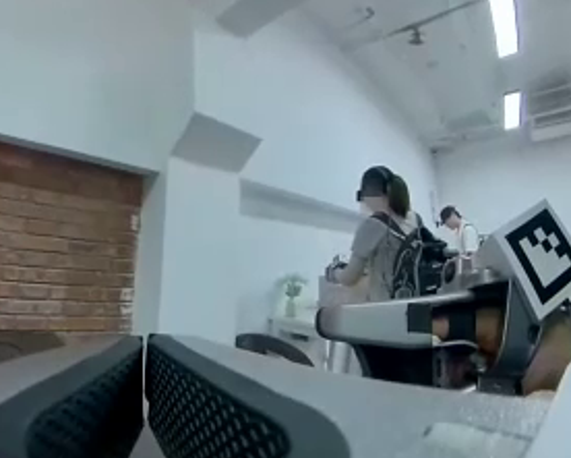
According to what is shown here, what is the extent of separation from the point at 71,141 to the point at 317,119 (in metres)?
1.842

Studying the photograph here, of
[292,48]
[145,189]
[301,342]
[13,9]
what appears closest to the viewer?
[13,9]

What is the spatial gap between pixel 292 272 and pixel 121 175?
1352 mm

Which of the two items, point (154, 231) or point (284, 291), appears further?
point (284, 291)

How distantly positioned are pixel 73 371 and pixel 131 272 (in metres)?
1.282

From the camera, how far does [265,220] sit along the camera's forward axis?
1974 mm

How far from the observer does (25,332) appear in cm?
82.2

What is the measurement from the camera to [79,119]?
2.930 feet

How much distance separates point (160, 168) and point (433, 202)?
17.127ft

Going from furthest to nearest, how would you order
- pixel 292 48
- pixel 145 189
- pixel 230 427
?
1. pixel 292 48
2. pixel 145 189
3. pixel 230 427

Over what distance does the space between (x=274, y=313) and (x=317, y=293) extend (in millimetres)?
338

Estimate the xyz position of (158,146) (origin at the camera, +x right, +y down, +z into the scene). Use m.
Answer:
(-0.505, -0.339, 1.175)

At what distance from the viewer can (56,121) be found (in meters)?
0.819

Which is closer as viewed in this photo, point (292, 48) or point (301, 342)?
point (301, 342)

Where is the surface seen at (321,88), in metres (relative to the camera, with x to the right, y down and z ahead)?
(0.343, -1.105, 2.477)

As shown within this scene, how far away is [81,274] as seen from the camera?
1024 millimetres

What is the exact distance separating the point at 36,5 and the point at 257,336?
195.5 cm

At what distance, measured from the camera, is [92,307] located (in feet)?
3.476

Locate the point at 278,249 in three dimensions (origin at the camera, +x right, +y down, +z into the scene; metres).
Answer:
(-0.044, 0.131, 2.065)

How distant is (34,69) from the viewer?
73.5 centimetres

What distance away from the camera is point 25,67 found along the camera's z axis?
70.8 cm

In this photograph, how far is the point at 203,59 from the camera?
1141 millimetres

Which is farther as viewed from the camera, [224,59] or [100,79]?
[224,59]
